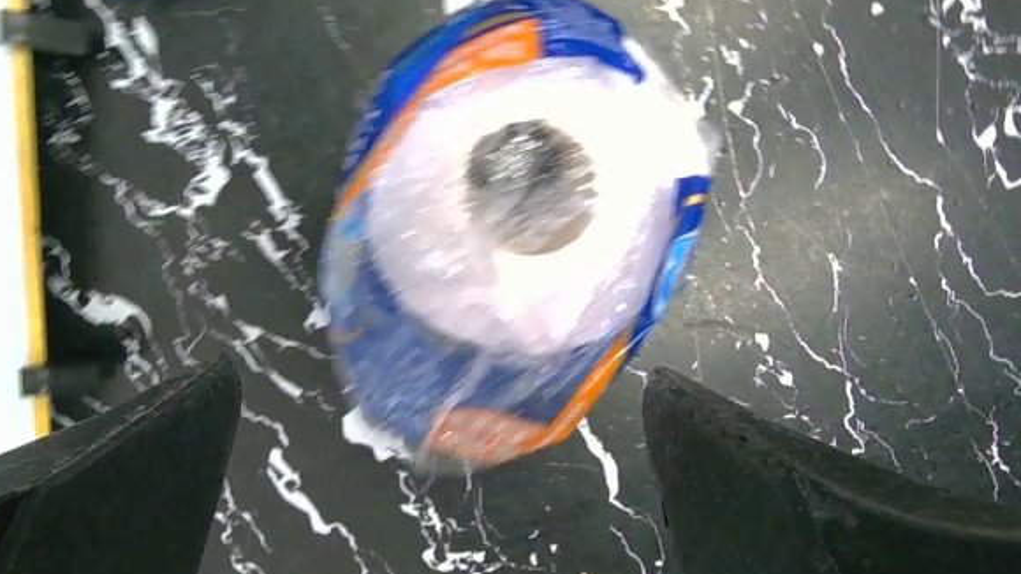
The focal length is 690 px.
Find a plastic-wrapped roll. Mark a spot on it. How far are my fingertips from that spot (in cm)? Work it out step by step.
Where the fingertips would meet: at (436, 383), depth ≈ 14.9 cm
Plastic-wrapped roll: at (514, 228), depth ≈ 18.3 cm
Ahead = object depth - fingertip depth = 18.3 - 14.9 = 3.4 cm
Right of the fingertips ≈ 2.0 cm
Down from the fingertips ≈ -3.7 cm
Straight-line distance = √(ahead² + right² + down²) = √(3.4² + 2.0² + (-3.7)²) = 5.4 cm
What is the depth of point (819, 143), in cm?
29.4
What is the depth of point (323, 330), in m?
0.326
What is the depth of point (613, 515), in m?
0.340
